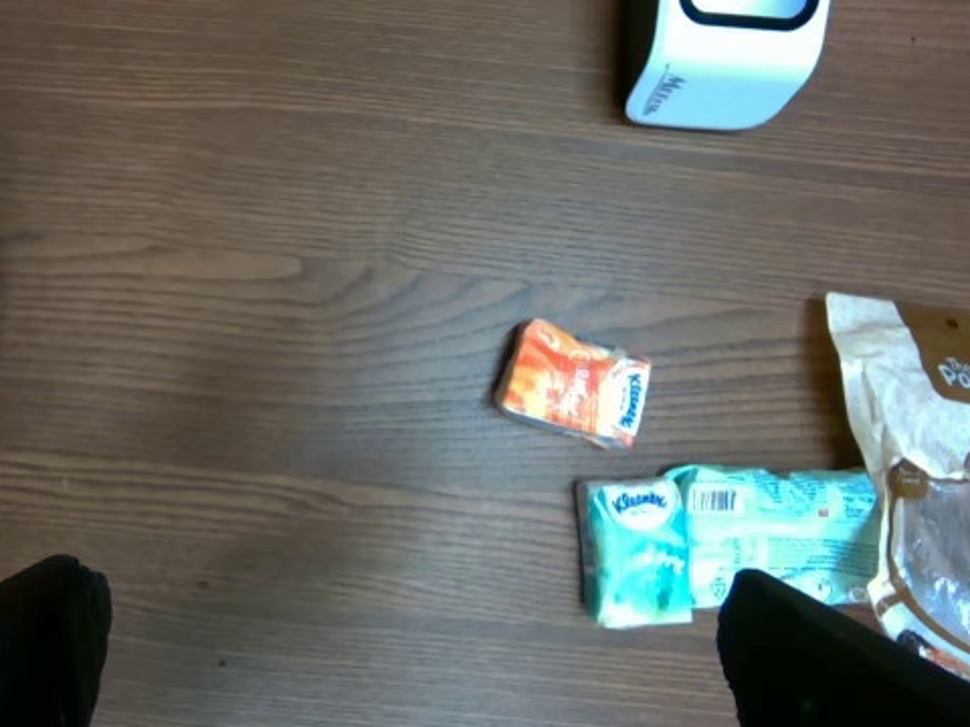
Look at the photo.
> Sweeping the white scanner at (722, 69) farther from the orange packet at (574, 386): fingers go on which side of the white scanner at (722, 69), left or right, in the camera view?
Left.
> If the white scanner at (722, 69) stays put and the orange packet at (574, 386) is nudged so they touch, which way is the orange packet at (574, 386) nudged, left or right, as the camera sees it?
Right.
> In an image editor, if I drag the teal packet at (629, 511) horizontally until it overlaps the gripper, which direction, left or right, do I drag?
Left.
